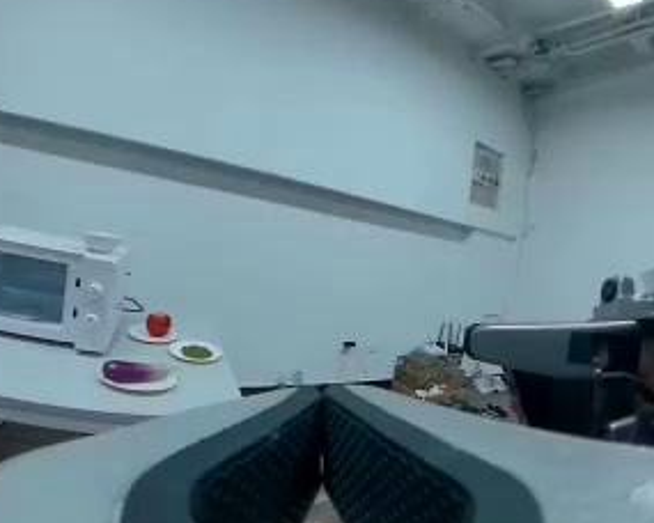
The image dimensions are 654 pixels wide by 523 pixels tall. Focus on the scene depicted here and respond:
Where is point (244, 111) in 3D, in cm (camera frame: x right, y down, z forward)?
(-48.6, -87.1, 187.5)

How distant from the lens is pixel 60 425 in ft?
1.833

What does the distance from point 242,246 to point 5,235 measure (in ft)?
4.670

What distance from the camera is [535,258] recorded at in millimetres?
3165

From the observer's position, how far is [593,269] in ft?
8.620

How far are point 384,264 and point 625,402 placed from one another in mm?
2476

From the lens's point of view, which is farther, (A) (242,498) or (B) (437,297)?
(B) (437,297)

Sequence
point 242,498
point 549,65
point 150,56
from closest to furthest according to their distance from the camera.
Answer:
1. point 242,498
2. point 150,56
3. point 549,65

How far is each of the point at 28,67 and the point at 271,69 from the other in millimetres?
1378

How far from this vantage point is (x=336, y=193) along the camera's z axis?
2.322 m

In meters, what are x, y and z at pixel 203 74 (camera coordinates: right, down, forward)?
(-0.709, -1.048, 1.730)

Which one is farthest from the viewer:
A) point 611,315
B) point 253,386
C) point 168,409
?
point 253,386

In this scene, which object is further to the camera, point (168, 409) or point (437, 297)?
point (437, 297)

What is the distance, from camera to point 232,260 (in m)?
2.102

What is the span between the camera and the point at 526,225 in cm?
328.8

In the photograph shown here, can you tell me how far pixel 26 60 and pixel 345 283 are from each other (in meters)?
2.392

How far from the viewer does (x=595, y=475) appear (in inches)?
2.14

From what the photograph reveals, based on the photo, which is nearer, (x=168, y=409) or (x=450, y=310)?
(x=168, y=409)

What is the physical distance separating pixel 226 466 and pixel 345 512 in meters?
0.049

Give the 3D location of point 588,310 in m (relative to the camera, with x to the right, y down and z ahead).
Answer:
(2.255, 0.479, 2.613)

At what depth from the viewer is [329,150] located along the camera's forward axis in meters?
2.168

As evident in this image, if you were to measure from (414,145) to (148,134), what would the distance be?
1.847 meters

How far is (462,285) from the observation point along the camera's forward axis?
3062mm
